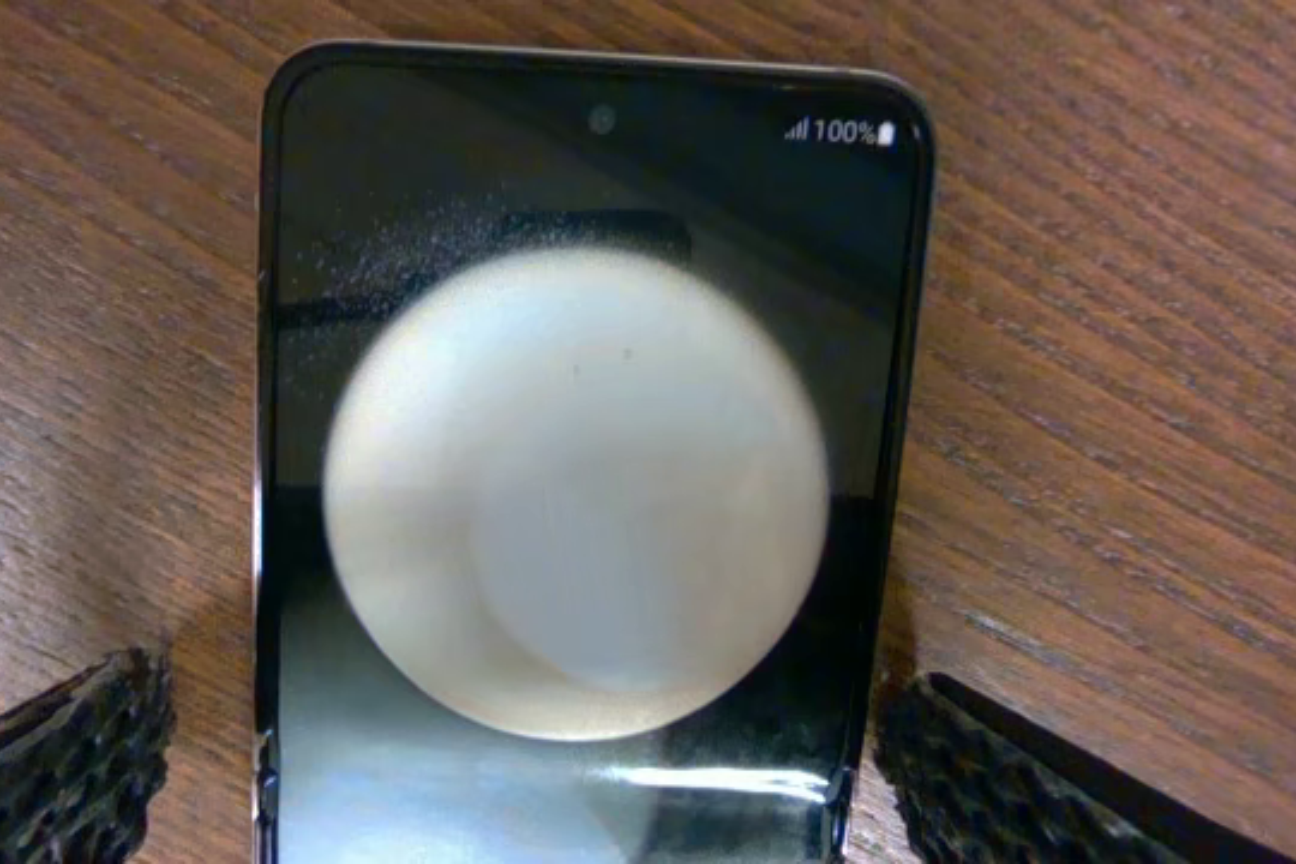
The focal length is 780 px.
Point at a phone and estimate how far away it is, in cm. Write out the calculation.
Pixel: (594, 241)
Endpoints: (258, 452), (899, 461)
Apparent span = sqrt((899 - 258)^2 + (461 - 452)^2) = 641 px
Real span: about 7.4 cm
Depth = focal length * real span / apparent span = 780 * 7.4 / 641 = 9.0 cm
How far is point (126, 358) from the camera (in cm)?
9.8
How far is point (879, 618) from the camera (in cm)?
9.4
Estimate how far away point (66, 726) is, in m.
0.077
